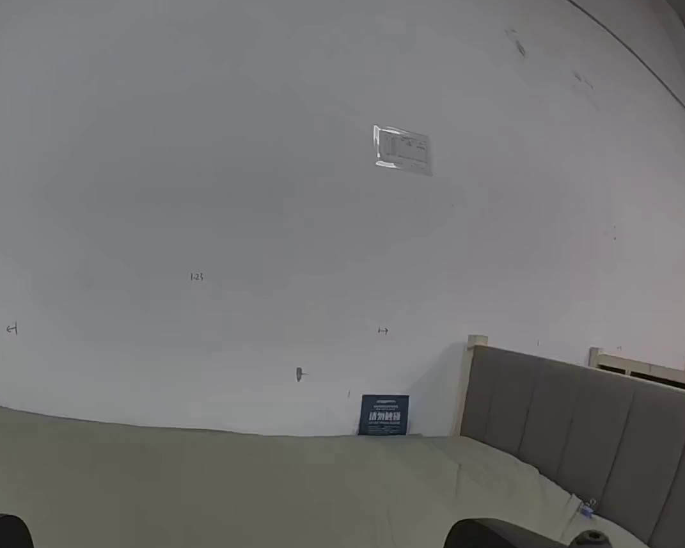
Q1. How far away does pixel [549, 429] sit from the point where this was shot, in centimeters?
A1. 79.2 cm

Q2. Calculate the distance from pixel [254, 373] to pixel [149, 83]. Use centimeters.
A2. 106.3 cm

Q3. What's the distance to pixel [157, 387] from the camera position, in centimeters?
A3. 97.1 cm

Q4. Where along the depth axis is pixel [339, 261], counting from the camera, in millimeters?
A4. 1182 mm

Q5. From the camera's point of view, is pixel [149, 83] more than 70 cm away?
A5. yes

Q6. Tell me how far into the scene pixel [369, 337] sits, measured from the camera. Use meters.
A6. 1.189 m

